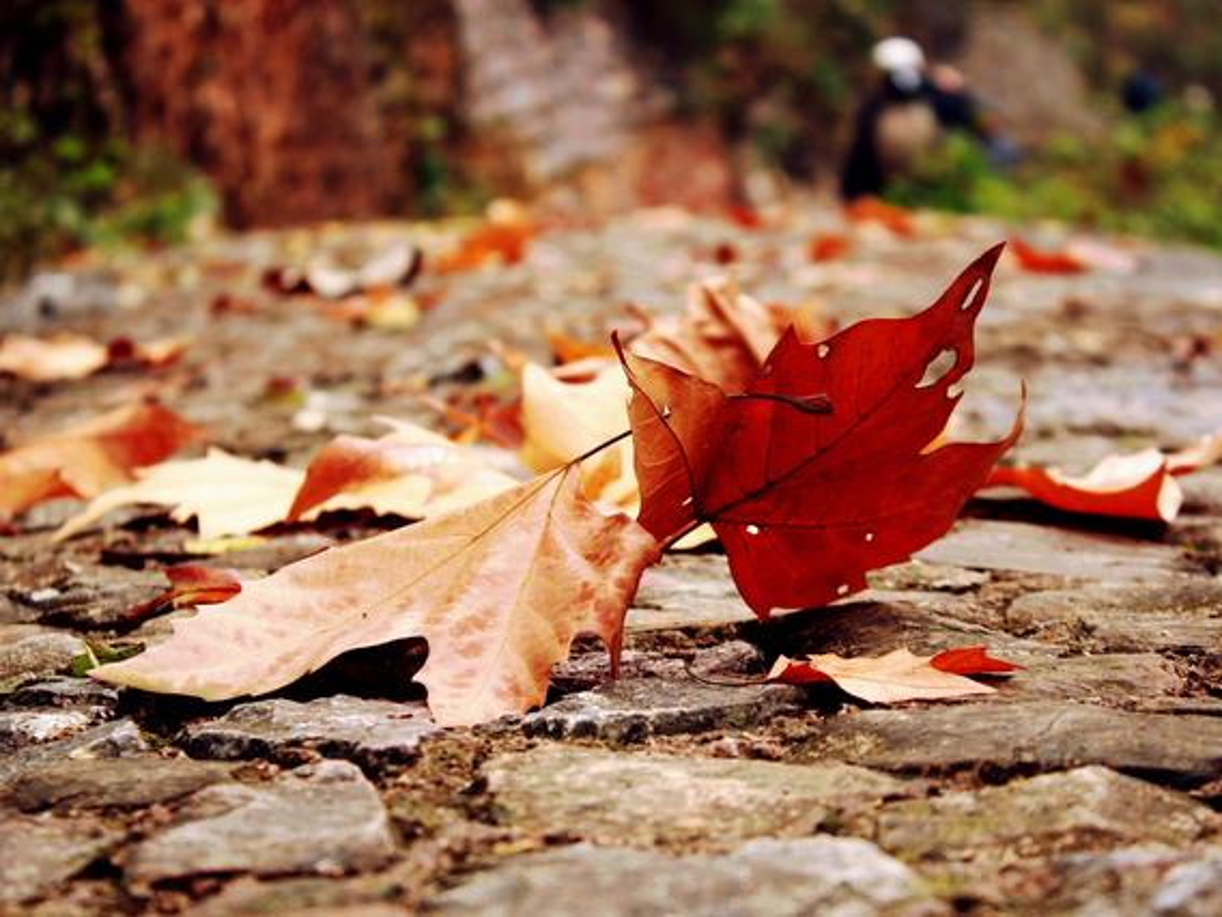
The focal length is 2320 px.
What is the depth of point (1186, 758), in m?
0.527
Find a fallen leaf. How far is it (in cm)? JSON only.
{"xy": [435, 595], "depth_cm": 57.2}
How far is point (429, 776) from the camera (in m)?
0.529
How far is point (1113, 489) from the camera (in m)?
0.801
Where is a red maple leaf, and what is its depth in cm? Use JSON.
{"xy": [818, 448], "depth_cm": 58.7}
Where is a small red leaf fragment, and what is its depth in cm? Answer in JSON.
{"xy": [878, 676], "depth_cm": 57.8}
